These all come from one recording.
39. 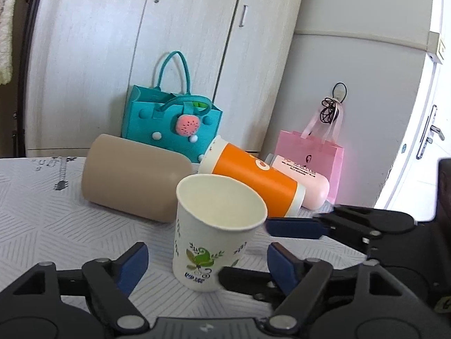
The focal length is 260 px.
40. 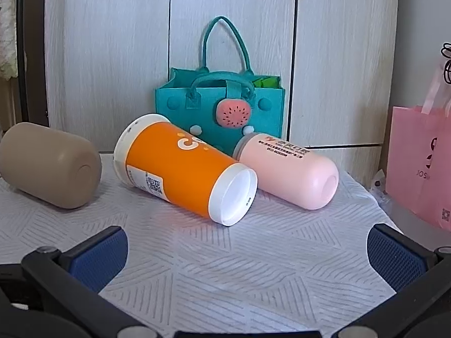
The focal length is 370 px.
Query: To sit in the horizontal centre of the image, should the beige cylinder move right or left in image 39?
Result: right
